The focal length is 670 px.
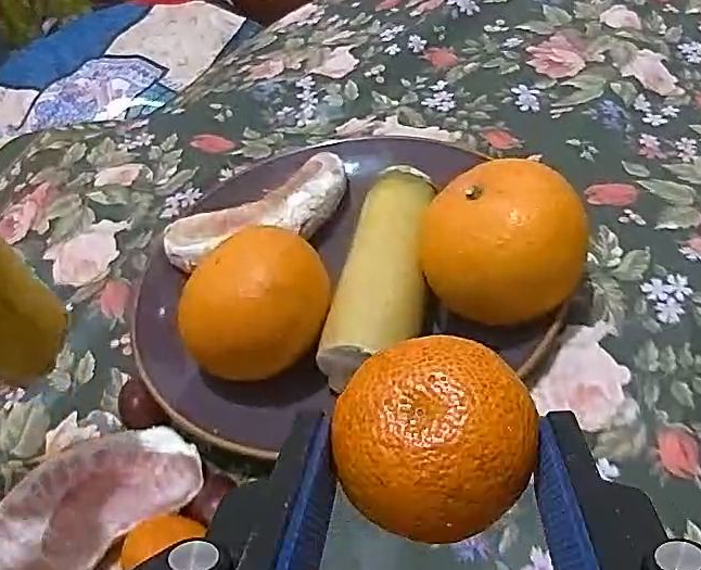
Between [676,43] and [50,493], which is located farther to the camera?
[676,43]

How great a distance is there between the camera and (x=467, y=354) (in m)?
0.116

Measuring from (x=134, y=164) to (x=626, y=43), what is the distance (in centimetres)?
34.6

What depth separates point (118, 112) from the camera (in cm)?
91.1

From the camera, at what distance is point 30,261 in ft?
1.127

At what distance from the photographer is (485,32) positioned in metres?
0.486

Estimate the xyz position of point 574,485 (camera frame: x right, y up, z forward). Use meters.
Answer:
(0.031, -0.028, 0.088)

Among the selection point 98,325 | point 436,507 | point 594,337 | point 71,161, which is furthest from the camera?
point 71,161

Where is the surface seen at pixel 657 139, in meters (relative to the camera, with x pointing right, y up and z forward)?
(0.181, 0.087, 0.364)

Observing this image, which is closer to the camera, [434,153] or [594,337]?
[594,337]

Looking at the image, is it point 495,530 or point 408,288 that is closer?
point 495,530

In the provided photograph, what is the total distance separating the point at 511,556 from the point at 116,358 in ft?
0.634

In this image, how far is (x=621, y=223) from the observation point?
0.301 m

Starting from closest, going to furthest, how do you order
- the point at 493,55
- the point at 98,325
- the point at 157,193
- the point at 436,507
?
1. the point at 436,507
2. the point at 98,325
3. the point at 157,193
4. the point at 493,55

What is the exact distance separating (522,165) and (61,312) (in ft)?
0.563

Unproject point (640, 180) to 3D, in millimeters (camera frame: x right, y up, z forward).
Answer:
(155, 56, 334)

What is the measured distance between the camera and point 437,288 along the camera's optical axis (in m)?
0.252

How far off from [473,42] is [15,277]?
40.0cm

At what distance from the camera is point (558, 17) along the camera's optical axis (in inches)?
18.81

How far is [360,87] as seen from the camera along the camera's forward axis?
466 millimetres

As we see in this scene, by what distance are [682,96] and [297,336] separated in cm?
31.6

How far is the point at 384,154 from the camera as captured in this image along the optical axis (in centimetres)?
35.0
